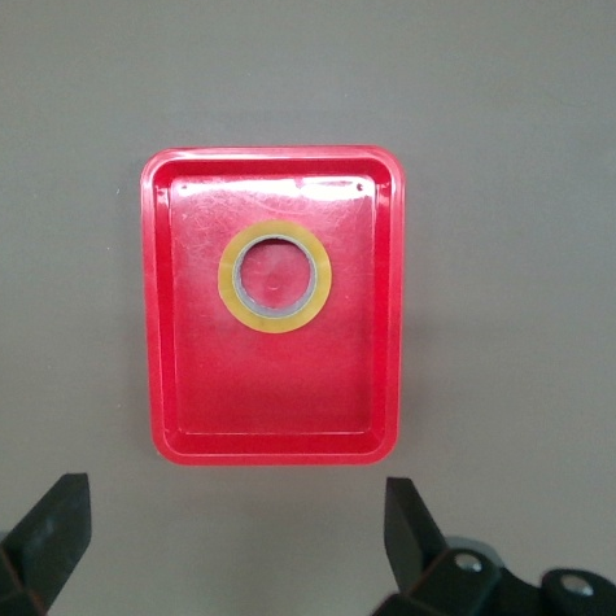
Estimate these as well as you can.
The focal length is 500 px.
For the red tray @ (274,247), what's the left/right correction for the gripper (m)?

0.013 metres right

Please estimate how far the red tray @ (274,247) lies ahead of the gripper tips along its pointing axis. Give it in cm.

38.5 centimetres

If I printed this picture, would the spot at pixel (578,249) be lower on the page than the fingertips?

no

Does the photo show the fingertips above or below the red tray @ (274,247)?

below

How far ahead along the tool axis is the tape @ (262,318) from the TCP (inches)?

13.2 inches

